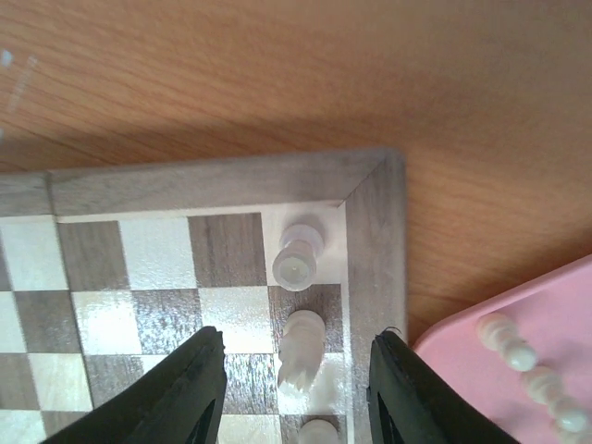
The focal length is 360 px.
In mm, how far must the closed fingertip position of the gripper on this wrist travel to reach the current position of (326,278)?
52

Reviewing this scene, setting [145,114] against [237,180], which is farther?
[145,114]

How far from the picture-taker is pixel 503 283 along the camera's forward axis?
0.163 m

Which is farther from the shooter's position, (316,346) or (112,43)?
(112,43)

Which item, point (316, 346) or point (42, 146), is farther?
point (42, 146)

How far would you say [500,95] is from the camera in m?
0.148

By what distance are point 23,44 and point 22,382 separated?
157mm

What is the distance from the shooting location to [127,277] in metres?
0.153

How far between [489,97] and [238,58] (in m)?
0.107

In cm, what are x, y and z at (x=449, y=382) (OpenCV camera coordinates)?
(7.3, 7.7, 17.3)

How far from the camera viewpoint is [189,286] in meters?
0.151

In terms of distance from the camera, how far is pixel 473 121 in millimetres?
151

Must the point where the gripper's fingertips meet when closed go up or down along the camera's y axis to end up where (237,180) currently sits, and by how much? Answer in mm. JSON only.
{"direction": "up", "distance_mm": 50}

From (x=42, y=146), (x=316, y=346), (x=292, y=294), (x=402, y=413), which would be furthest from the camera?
(x=42, y=146)

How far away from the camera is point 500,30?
0.469 ft

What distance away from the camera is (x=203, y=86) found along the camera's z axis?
0.523ft

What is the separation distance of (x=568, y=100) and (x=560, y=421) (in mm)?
130

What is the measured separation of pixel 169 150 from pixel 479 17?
0.142 meters

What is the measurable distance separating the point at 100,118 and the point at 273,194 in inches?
3.71

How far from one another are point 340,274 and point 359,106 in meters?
0.071

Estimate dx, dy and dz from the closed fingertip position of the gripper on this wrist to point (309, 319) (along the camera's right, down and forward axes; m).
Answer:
(0.004, 0.005, 0.047)

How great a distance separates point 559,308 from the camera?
6.30 inches

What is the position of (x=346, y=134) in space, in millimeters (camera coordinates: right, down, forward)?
(22, -38, 157)

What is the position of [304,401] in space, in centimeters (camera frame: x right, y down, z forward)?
(0.4, 7.9, 15.8)

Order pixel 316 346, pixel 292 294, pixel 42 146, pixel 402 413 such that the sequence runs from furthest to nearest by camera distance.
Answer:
1. pixel 42 146
2. pixel 292 294
3. pixel 316 346
4. pixel 402 413

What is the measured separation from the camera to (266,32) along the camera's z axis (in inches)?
5.99

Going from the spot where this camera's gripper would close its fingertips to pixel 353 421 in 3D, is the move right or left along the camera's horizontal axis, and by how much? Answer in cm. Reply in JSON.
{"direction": "right", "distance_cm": 2.4}
